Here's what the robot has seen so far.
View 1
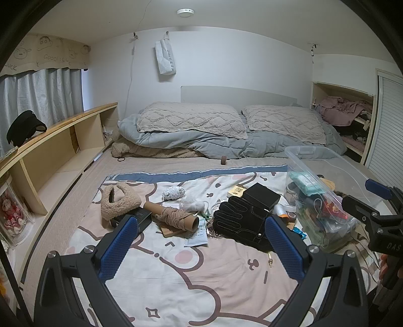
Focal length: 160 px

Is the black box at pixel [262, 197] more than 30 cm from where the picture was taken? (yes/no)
yes
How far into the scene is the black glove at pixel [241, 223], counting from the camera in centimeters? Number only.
42.3
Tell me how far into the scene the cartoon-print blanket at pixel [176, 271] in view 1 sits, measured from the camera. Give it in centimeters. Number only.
32.0
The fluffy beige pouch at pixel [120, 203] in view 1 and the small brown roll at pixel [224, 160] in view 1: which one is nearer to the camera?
fluffy beige pouch
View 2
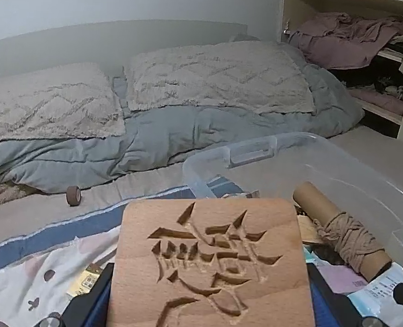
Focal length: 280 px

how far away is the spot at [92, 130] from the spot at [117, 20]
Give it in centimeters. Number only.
59.7
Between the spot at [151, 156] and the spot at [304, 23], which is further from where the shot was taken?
spot at [304, 23]
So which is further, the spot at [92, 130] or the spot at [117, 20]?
spot at [117, 20]
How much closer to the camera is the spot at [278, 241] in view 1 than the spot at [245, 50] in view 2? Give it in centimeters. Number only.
98.1
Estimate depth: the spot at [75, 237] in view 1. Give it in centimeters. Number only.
32.8
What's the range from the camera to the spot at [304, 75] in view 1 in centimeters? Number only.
111.7
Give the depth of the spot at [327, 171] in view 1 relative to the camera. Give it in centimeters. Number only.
50.5
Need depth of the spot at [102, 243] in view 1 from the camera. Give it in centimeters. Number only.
7.2
